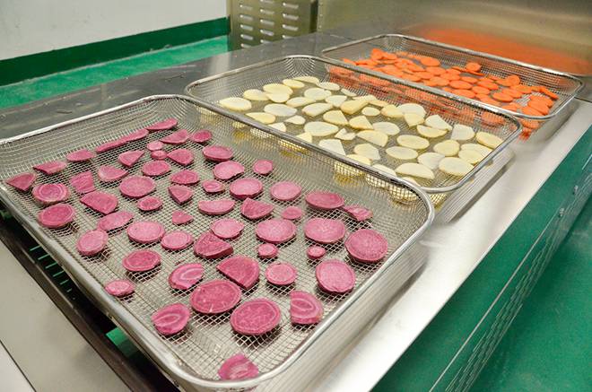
[request] Tell me the distance from the viewpoint to the pale yellow potato slice at pixel (455, 166).
(a) 1491 mm
(b) 818 mm
(c) 448 mm
[reply] b
[request] Camera distance of the white potato slice at pixel (414, 170)?
(a) 807 mm
(b) 1171 mm
[reply] a
[request] Looking at this photo, what's the depth of the purple sweet potato slice at pixel (256, 317)?
(a) 1203 mm
(b) 274 mm
(c) 574 mm
(d) 131 mm
[reply] c
[request] In terms of distance to the camera, which is greater: the stainless steel tray at pixel (361, 88) or pixel (217, 305)?
(a) pixel (217, 305)
(b) the stainless steel tray at pixel (361, 88)
[reply] b
[request] Which is closest to the camera between pixel (570, 1) and pixel (211, 326)?
(a) pixel (211, 326)
(b) pixel (570, 1)
[reply] a
[request] What's the distance to pixel (302, 66) from the camera position?
(a) 2811 mm
(b) 693 mm
(c) 1763 mm
(d) 1105 mm
[reply] d
